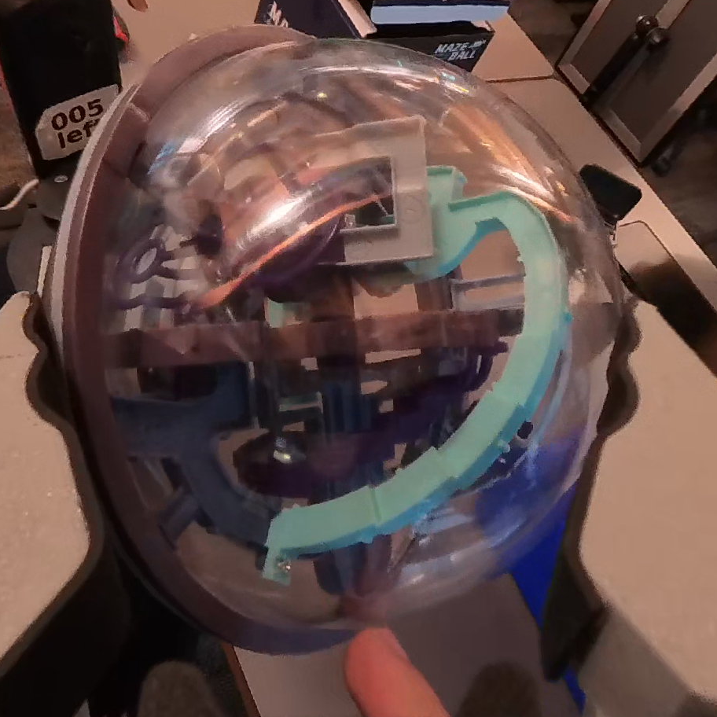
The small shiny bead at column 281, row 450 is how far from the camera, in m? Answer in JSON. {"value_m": 0.123}
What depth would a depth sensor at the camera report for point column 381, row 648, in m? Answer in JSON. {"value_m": 0.165}
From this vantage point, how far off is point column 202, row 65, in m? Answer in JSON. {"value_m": 0.135}
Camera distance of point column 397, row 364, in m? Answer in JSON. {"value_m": 0.125}
